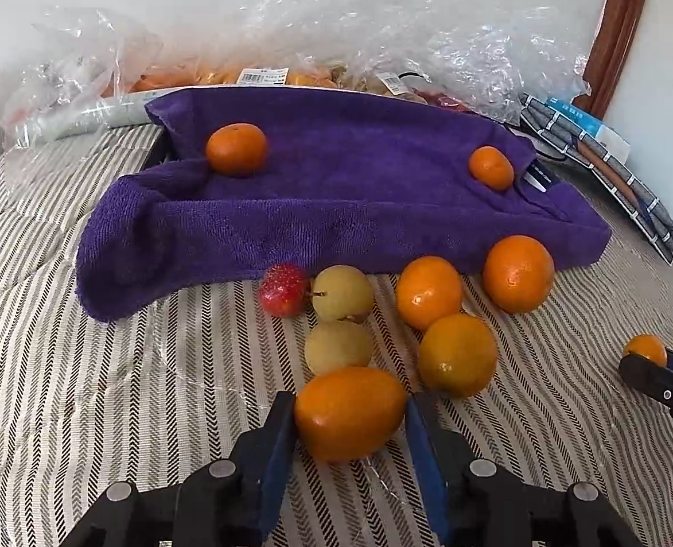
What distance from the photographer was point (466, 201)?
25.2cm

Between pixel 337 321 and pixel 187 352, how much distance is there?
2.50 inches

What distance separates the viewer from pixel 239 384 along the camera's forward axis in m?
0.129

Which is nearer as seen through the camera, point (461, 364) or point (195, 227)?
point (461, 364)

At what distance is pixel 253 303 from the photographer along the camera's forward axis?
15.9 cm

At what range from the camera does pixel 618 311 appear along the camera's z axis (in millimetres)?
206

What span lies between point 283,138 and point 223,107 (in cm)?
6.5

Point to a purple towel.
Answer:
[346, 195]

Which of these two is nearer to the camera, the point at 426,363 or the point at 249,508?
the point at 249,508

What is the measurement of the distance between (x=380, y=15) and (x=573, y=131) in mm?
293

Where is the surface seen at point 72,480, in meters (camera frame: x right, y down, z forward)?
(-0.098, 0.070, 0.084)

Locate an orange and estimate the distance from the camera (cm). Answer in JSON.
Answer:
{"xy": [350, 411], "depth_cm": 9.9}

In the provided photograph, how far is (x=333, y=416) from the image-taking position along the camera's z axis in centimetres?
9.9

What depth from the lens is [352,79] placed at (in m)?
0.375

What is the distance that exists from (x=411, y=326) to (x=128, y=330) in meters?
0.131

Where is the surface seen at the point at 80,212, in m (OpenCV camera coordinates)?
(-0.173, -0.047, 0.191)

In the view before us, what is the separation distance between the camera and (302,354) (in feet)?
0.470

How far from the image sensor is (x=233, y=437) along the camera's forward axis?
0.369ft

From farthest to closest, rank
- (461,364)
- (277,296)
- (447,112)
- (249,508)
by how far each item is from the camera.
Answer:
(447,112)
(277,296)
(461,364)
(249,508)

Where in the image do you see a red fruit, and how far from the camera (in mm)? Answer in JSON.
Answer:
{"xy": [286, 290], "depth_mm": 144}
